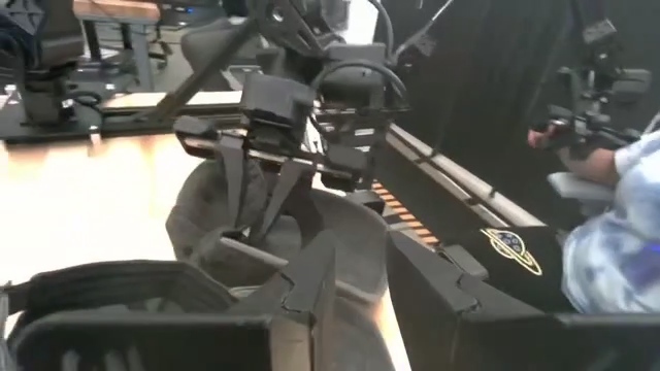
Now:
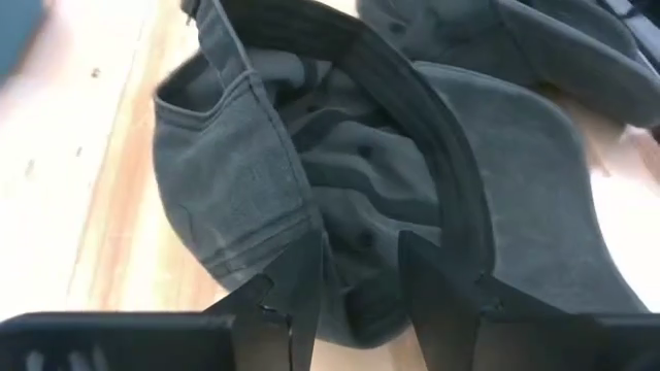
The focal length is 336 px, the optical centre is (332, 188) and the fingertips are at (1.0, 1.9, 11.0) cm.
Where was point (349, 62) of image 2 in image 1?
[175, 293]
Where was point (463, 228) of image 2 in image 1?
out of view
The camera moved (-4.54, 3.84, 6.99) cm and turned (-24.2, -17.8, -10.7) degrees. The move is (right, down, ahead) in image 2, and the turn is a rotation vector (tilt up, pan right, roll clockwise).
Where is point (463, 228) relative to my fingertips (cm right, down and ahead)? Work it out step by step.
In image 1: out of view, so can't triangulate
Depth by eye ~ 19.0 cm
Right of the camera = (x - centre x) * depth / focal length = (463 - 332) * 19.0 / 336 = 7.4 cm
Down from the camera = (y - centre y) * depth / focal length = (228 - 188) * 19.0 / 336 = 2.3 cm
Offset = (right, down, depth) - fingertips = (7.4, 2.3, 19.0) - (1.0, 1.9, 11.0) = (6.4, 0.4, 8.0) cm
Between the fingers? no
